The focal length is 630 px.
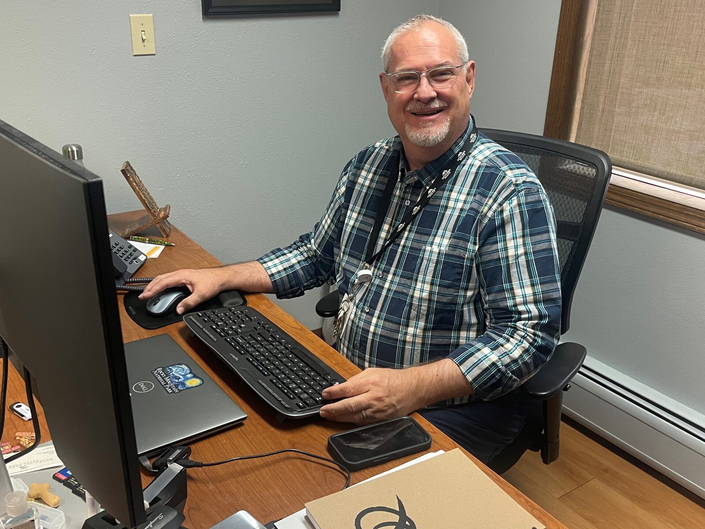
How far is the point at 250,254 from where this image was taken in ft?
7.88

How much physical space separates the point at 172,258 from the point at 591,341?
1.43m

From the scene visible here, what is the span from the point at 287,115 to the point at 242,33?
33cm

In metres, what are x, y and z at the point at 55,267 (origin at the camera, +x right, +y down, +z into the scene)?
(-0.23, 0.00, 0.48)

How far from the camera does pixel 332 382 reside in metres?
1.06

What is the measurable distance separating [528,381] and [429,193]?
0.44 m

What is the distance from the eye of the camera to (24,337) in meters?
0.61

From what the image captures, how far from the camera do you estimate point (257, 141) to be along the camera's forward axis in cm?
224

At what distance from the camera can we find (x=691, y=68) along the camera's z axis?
69.6 inches

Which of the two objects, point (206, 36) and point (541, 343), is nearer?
point (541, 343)

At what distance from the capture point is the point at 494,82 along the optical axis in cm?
234

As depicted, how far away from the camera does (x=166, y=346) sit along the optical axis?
3.92 feet

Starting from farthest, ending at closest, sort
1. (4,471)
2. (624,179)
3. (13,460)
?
(624,179), (13,460), (4,471)

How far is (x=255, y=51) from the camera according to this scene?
2.11 m

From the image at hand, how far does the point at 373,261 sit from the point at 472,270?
0.77 ft

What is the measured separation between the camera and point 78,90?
6.05ft

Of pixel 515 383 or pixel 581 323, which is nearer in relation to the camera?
pixel 515 383

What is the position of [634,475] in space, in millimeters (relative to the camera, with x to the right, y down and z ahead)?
(888, 666, 2007)

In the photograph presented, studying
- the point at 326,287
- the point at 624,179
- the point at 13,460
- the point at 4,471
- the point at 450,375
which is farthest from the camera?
the point at 326,287

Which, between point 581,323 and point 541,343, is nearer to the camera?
point 541,343

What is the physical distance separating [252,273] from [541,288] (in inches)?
25.9

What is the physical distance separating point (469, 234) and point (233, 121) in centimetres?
117

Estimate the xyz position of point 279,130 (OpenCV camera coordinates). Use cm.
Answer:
(-26, -49, 227)
